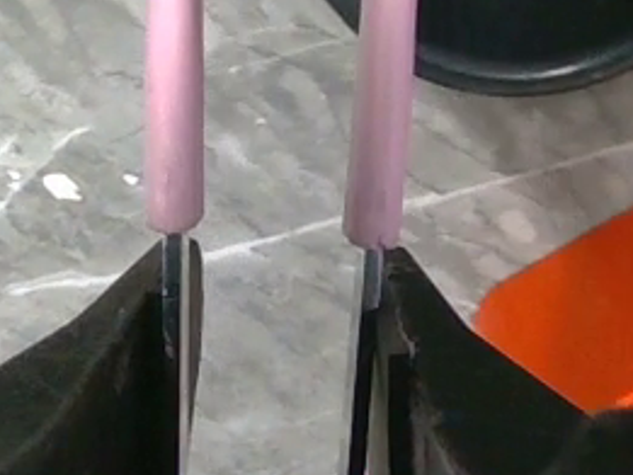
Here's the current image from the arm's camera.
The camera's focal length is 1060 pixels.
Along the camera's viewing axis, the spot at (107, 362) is 3.9 inches out.
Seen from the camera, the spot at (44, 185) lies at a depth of 8.9 inches.
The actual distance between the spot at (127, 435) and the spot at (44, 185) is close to 5.5 inches.
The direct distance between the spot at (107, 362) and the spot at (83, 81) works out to 4.9 inches.
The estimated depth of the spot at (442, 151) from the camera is 8.6 inches.
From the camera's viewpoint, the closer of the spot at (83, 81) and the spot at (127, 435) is the spot at (127, 435).
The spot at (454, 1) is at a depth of 7.4 inches.
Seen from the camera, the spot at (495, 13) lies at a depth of 7.4 inches.
